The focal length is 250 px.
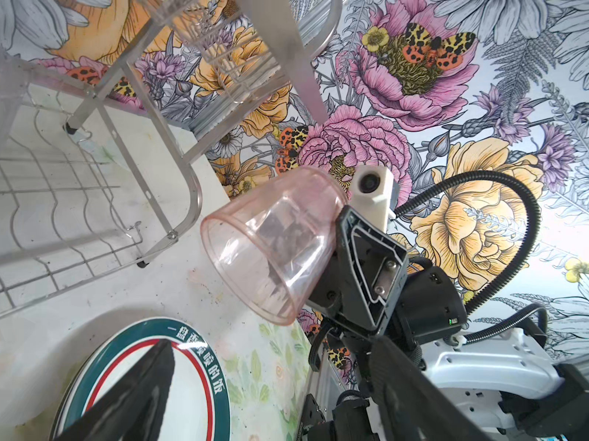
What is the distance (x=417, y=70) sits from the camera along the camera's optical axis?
647 mm

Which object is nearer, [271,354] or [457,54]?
[271,354]

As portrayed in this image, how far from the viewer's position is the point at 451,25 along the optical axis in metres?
0.619

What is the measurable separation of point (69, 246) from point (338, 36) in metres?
0.748

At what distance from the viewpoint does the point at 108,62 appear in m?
0.435

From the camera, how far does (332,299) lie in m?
0.204

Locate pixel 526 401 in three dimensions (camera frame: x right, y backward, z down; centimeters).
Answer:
(30.1, -36.2, 22.2)

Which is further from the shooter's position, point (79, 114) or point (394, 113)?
point (394, 113)

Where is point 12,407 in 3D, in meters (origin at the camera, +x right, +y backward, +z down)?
(-0.236, -0.192, 0.147)

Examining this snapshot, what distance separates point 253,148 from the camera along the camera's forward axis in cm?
77.1

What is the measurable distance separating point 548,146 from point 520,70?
17.7cm

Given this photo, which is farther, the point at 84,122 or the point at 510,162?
the point at 510,162

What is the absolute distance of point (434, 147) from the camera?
666 mm

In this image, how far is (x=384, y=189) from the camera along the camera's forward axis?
23.8cm

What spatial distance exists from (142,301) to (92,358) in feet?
0.375

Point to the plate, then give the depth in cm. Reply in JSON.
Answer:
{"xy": [213, 376], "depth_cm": 34.7}

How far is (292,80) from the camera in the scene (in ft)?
0.407

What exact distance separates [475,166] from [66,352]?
83.5 centimetres
